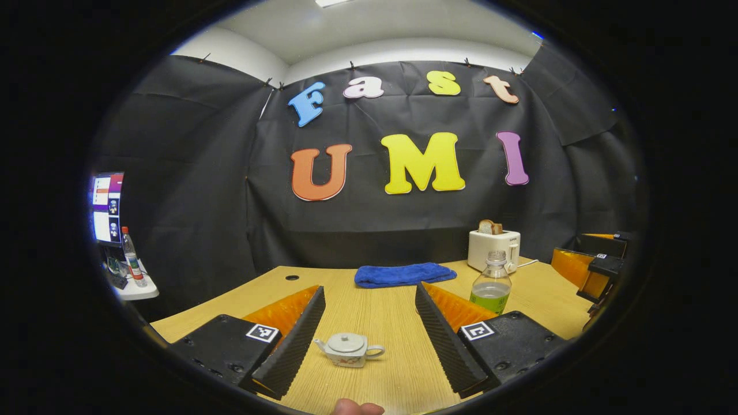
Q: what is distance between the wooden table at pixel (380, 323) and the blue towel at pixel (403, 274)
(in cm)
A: About 25.2 cm
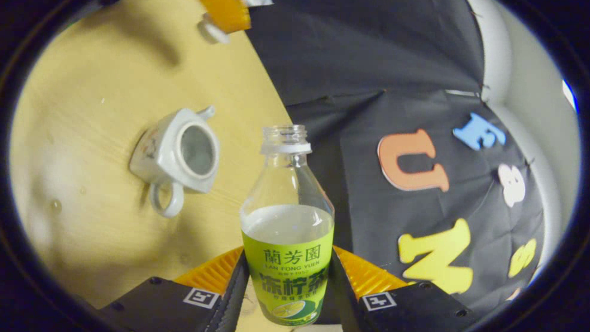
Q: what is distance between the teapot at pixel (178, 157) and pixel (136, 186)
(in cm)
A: About 5.6 cm
